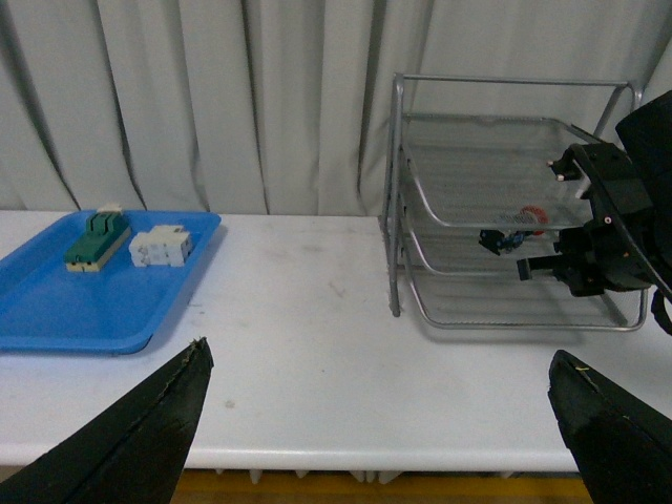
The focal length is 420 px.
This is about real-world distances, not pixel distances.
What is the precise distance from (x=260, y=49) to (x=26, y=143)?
0.416 m

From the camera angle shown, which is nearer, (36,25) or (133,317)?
(133,317)

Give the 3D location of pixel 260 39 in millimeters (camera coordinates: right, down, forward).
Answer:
(-107, -312, 595)

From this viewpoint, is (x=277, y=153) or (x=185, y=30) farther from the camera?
(x=277, y=153)

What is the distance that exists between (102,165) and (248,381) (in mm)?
493

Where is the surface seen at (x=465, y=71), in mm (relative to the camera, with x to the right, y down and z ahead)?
(194, -277, 622)

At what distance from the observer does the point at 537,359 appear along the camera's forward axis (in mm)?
461

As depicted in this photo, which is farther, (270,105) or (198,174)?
(198,174)

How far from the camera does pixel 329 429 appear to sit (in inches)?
14.93

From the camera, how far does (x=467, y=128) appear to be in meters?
0.645

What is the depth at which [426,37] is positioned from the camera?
0.597 m

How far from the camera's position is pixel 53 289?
559mm

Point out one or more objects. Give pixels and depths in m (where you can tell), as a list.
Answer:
- white breaker (161, 247): 0.600 m
- green-and-cream switch block (98, 236): 0.628 m
- flat blue tray (63, 305)

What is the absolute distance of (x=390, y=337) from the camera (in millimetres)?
489

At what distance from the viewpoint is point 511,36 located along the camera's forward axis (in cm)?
59.4

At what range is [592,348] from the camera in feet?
1.570

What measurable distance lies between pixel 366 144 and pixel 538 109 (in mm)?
264

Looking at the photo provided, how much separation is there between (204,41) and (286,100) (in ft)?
0.451
